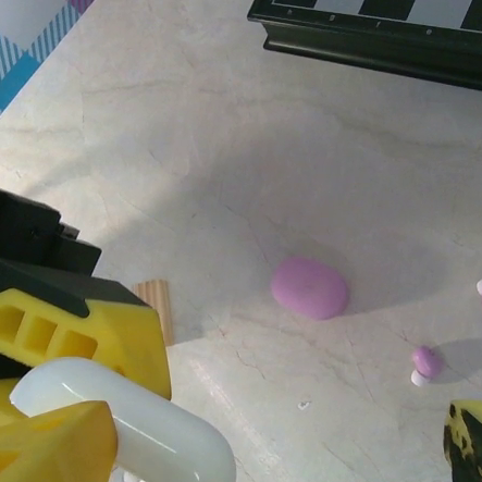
Question: For a person standing where the camera is and facing the same way, which hand, left or right, is nearer to the loose earbuds @ (425, 365)?
Answer: right

Question: If the loose earbuds @ (425, 365) were knocked straight sideways toward the farther of the photo's left and right edges, which edge would it head for, right or left?
Answer: left

